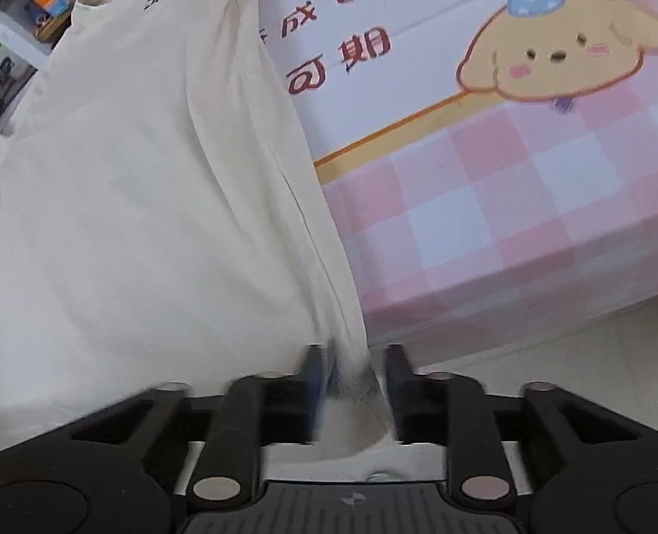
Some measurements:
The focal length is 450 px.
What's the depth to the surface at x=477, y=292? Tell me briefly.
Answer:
Looks like 15.7 cm.
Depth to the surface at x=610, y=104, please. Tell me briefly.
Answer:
Estimated at 14.5 cm.
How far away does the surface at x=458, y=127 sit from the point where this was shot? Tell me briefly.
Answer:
Looks like 17.7 cm.
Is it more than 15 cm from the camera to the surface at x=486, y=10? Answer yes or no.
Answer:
Yes
